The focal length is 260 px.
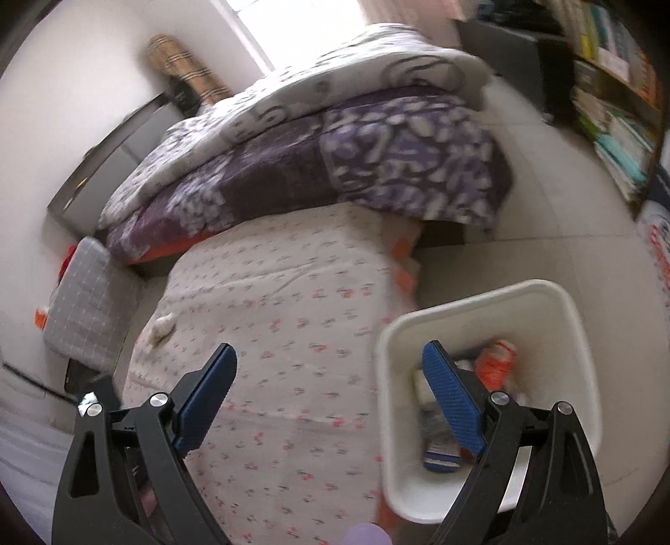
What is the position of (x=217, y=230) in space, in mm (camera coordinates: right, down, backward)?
(-289, -123, -617)

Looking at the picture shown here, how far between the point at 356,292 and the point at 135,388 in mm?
533

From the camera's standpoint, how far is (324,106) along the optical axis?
1.457 feet

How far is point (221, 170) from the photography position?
0.544 metres

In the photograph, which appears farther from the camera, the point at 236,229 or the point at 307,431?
the point at 236,229

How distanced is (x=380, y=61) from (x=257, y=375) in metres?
0.557

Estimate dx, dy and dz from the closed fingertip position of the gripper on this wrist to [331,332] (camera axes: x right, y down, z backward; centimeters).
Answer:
(0.1, 2.6, -16.6)

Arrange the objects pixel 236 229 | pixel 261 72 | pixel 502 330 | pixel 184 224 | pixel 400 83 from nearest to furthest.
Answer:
pixel 502 330 → pixel 400 83 → pixel 236 229 → pixel 184 224 → pixel 261 72

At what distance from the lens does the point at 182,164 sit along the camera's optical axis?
690mm

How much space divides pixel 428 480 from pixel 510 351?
0.712ft

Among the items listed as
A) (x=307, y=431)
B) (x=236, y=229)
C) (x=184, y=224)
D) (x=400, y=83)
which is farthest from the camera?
(x=184, y=224)

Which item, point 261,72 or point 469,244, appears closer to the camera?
point 469,244

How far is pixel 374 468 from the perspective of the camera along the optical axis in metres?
0.194

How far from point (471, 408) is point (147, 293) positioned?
5.278 ft

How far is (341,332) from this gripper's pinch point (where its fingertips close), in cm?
16.1

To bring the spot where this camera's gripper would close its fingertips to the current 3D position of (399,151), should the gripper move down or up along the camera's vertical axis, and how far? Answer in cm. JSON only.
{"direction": "up", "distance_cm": 22.6}

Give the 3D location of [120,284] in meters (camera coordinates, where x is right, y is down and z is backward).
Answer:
(-1.201, 0.040, -1.123)

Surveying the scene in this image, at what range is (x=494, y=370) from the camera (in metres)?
0.292

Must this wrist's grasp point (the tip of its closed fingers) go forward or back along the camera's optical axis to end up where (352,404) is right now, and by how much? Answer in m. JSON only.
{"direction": "forward", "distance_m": 0.109}

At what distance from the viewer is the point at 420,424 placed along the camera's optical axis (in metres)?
0.362

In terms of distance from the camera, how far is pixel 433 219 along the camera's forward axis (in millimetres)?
382

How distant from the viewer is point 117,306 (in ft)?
3.595

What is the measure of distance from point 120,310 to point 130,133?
1.440m

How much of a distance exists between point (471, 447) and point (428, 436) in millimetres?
392

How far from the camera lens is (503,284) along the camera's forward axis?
473mm

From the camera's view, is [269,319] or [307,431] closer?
[307,431]

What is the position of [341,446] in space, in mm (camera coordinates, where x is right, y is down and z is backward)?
(12, 169, -220)
